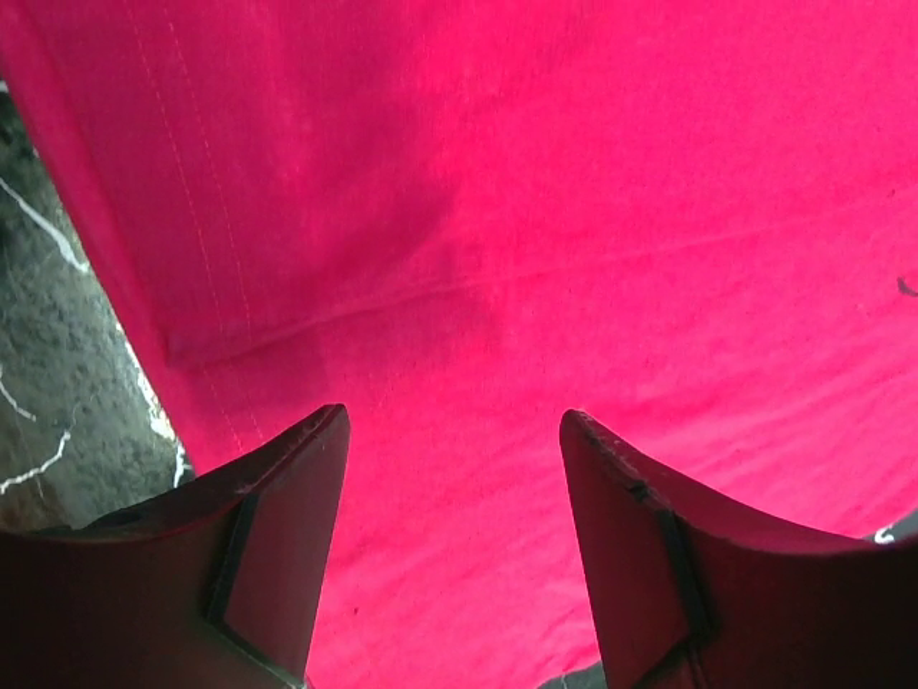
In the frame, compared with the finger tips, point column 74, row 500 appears lower.
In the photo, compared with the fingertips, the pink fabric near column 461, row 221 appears higher.
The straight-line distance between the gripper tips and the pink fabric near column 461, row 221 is 0.053m.
